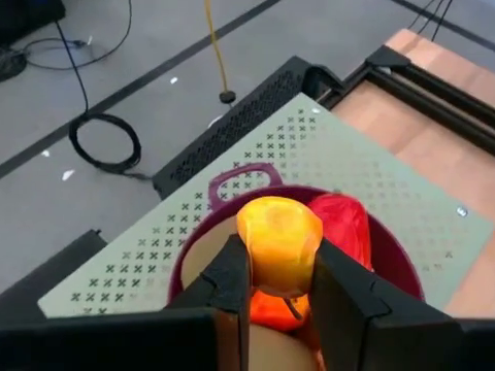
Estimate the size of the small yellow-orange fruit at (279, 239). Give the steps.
True size ≈ 2.8 cm
Edges: (279, 197), (279, 296)
Size in the image = 296 - 197 = 99 px
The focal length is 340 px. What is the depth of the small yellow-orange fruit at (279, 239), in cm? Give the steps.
Depth = focal length * true size / size in the image = 340 * 2.8 / 99 = 9.6 cm
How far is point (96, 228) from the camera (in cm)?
131.6
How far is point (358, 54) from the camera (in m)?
1.826
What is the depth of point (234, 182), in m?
0.304
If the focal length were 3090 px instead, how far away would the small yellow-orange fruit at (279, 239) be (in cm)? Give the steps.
Depth = focal length * true size / size in the image = 3090 * 2.8 / 99 = 87.4 cm
